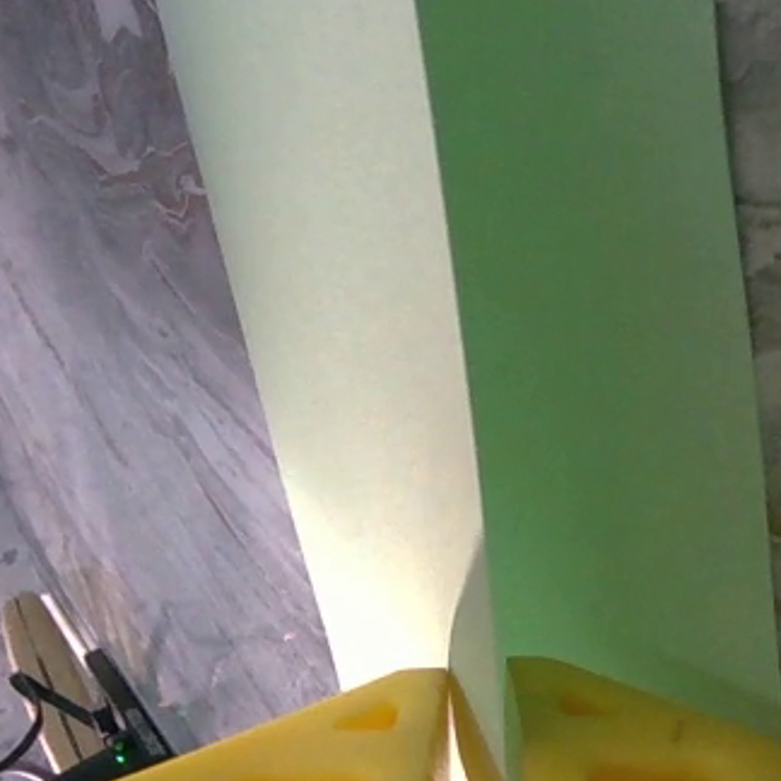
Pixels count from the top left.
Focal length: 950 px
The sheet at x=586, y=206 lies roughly 5.2 centimeters from the fingertips.
